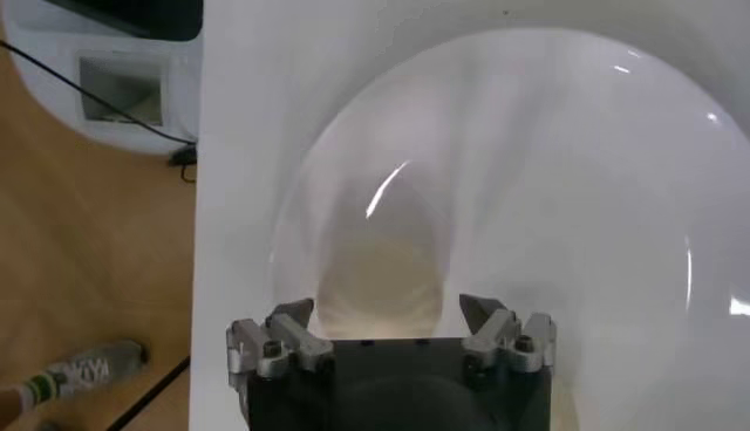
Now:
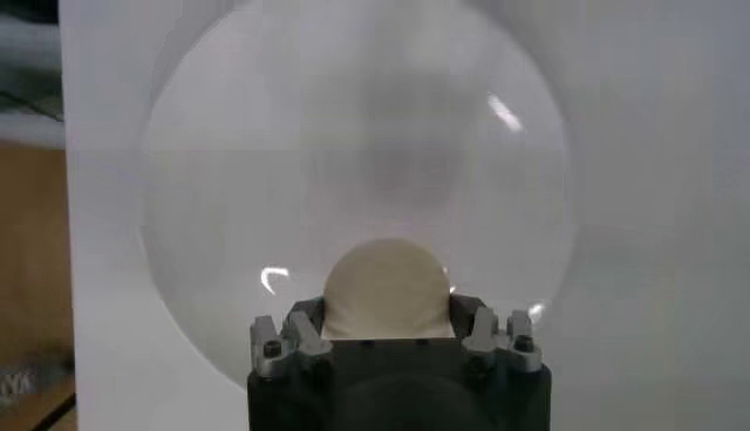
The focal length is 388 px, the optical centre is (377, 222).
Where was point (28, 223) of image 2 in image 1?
[116, 219]
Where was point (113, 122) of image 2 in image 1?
[244, 178]
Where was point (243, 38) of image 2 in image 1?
[395, 98]
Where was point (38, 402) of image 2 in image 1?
[113, 387]
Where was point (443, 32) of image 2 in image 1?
[625, 98]
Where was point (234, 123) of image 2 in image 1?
[374, 189]
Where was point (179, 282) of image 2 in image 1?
hidden
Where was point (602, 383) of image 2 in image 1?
out of view
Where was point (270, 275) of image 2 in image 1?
hidden
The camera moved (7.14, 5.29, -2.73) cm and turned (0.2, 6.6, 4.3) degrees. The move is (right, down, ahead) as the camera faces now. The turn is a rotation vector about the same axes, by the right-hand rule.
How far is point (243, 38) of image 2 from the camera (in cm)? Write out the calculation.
Same point in image 1: (395, 98)
Lens distortion: small
With the camera's turn undone = (395, 98) rotated by (-0.2, -6.6, -4.3) degrees = (341, 100)
Parallax in x = 341 - 243 = 98 px
Pixels from centre = 341 - 377 = -36 px
Depth = (focal length * move right - pixels from centre * move ahead) / parallax = (388 * 7.14 - (-36) * (-2.73)) / 98 = (2770.32 - 98.28) / 98 = 2672.04 / 98 = 27.3 cm
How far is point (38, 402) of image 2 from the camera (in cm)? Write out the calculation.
Same point in image 1: (113, 387)
Lens distortion: small
With the camera's turn undone = (113, 387) rotated by (-0.2, -6.6, -4.3) degrees = (56, 427)
Parallax in y = 427 - 402 = 25 px
Pixels from centre = 427 - 222 = 205 px
Depth = (focal length * move down - pixels from centre * move ahead) / parallax = (388 * 5.29 - 205 * (-2.73)) / 25 = (2052.52 - (-559.65)) / 25 = 2612.17 / 25 = 104.5 cm
